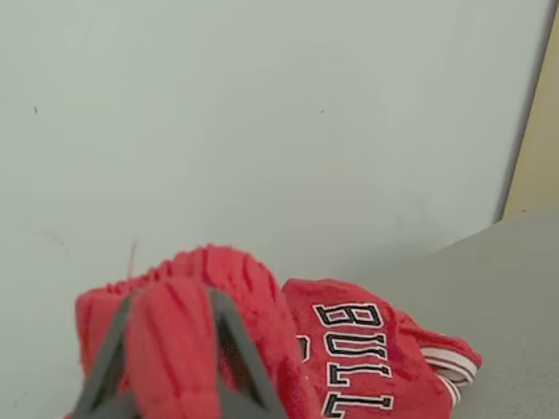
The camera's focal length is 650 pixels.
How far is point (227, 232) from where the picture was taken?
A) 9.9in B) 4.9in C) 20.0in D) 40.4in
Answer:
D
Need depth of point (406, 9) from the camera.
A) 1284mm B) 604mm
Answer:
A
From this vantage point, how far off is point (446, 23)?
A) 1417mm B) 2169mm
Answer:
A
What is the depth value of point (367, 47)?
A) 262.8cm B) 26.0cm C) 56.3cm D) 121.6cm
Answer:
D
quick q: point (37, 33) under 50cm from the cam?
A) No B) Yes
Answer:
A
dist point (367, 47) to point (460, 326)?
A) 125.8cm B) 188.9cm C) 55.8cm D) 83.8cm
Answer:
C
